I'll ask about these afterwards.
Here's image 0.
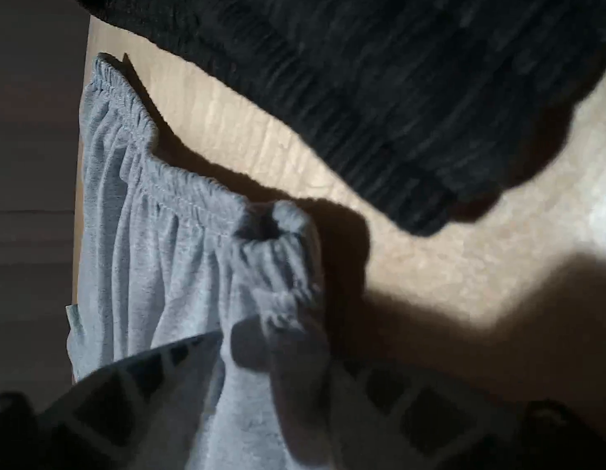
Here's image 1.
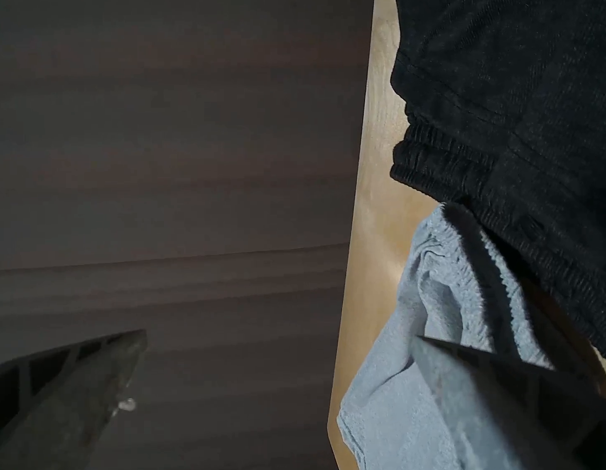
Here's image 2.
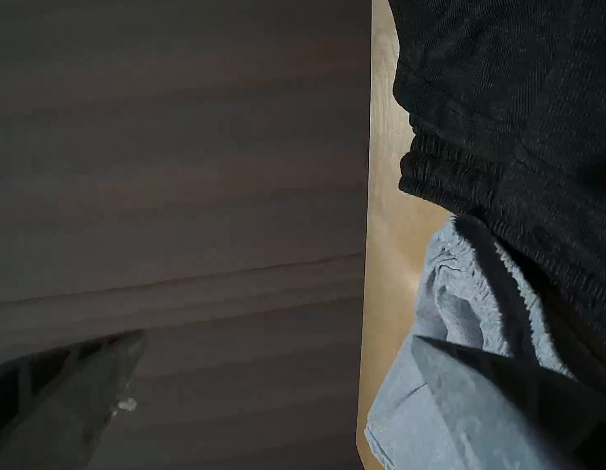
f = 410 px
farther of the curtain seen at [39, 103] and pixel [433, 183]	The curtain seen at [39, 103].
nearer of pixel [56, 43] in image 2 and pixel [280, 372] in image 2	Pixel [56, 43] in image 2.
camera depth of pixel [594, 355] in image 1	19 cm.
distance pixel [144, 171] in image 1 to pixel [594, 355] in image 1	92 cm.
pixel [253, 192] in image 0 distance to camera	14 cm.
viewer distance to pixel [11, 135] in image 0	78 cm.
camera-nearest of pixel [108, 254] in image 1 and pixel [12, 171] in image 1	Pixel [12, 171] in image 1.
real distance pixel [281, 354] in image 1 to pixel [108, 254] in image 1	63 cm.
